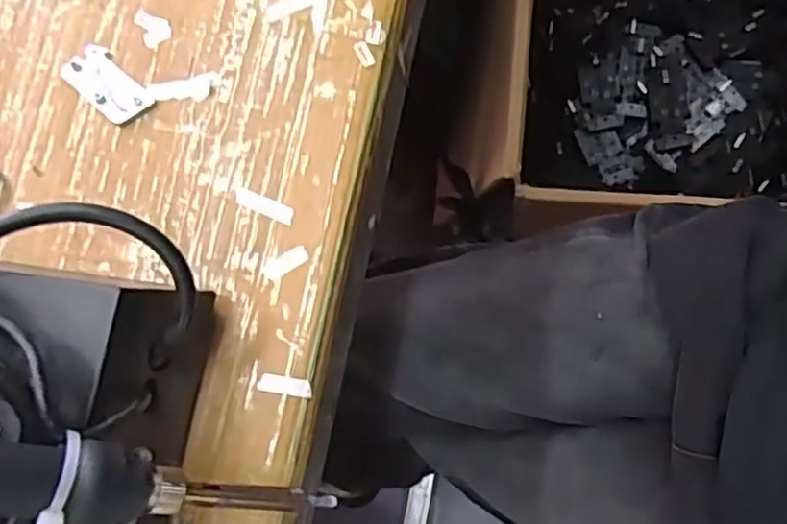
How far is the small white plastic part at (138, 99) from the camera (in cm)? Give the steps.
Edge pixels: (64, 64), (208, 97)
Physical size: about 5.7 cm
Apparent size = sqrt((208 - 64)^2 + (97 - 64)^2) = 148 px
Focal length: about 700 px
Depth = focal length * physical size / apparent size = 700 * 5.7 / 148 = 27.0 cm
